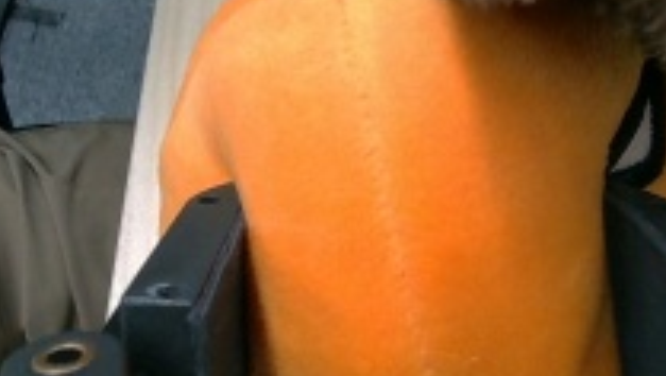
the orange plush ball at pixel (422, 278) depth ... 7.1 centimeters.
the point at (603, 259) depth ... 8.5 centimeters.
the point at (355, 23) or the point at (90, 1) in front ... The point at (355, 23).
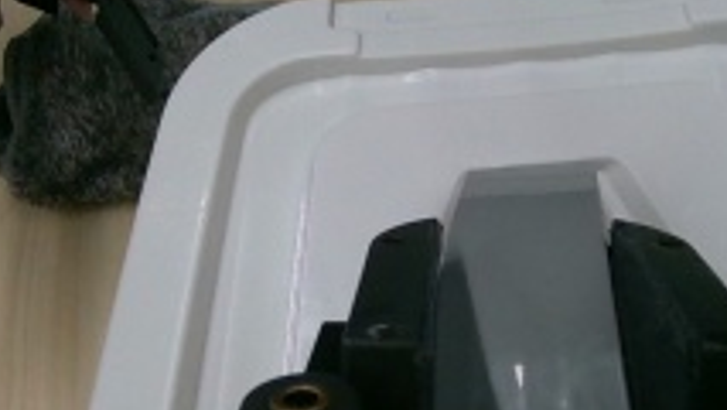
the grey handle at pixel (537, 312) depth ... 8.9 centimeters.
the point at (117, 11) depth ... 30.3 centimeters.
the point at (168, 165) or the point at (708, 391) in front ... The point at (708, 391).
